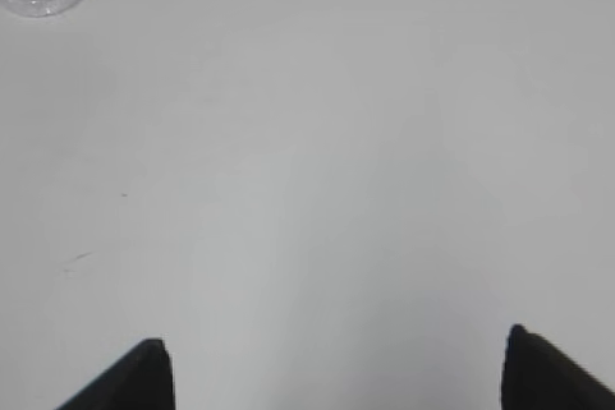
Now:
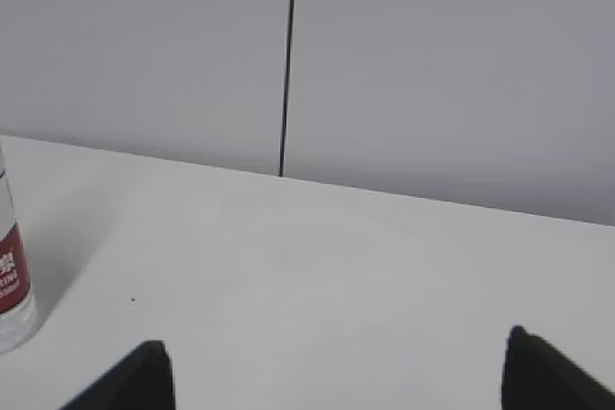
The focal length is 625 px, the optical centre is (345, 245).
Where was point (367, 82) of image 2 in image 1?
out of view
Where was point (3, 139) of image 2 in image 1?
out of view
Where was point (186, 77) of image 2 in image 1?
out of view
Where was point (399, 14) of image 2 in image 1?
out of view
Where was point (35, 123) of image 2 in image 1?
out of view
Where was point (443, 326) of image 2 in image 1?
out of view
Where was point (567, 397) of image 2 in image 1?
on the gripper
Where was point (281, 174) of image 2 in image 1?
out of view
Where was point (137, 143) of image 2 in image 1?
out of view
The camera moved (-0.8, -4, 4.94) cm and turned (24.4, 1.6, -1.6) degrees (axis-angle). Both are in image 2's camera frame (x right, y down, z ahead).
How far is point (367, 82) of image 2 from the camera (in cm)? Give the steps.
Match in image 1: out of view, so can't triangulate
Estimated depth: about 59.6 cm
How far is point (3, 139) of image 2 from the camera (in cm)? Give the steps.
Match in image 1: out of view, so can't triangulate
Estimated depth: about 62.1 cm
